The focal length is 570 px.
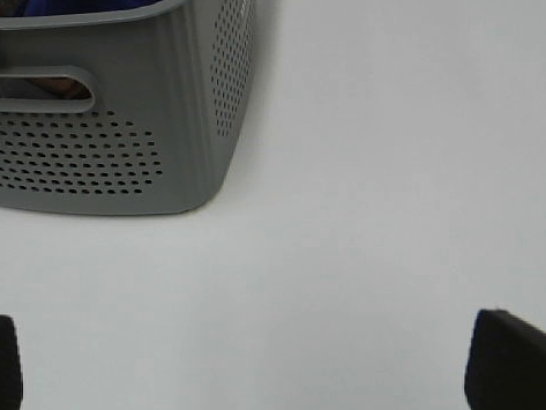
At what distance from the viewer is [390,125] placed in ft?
1.70

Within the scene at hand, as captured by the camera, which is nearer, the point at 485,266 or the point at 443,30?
the point at 485,266

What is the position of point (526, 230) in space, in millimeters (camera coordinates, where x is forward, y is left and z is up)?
(438, -188, -19)

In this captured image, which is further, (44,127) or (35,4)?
(35,4)

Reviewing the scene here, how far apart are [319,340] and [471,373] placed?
0.27m

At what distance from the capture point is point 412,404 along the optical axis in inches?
13.98

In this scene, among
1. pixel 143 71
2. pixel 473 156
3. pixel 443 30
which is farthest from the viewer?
pixel 443 30

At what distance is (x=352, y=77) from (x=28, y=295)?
0.35 m

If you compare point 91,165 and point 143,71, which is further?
point 91,165

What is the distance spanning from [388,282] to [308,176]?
0.12 meters

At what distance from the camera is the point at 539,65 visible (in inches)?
22.21

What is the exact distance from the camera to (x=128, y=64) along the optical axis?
0.34 m

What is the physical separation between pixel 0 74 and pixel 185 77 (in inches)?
4.34

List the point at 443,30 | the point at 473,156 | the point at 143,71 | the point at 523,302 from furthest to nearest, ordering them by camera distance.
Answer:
the point at 443,30 → the point at 473,156 → the point at 523,302 → the point at 143,71

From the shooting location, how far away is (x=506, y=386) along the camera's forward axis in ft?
0.36

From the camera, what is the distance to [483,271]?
41.6 cm

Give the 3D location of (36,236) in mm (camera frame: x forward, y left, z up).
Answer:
(448, 189, -25)

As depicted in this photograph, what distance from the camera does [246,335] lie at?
0.39 m

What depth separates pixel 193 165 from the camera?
41.8cm

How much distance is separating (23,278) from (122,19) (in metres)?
0.22

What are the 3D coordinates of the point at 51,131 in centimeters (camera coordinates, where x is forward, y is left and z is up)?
(37.9, 15.0, 5.0)

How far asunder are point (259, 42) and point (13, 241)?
0.32m

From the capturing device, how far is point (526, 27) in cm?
60.6
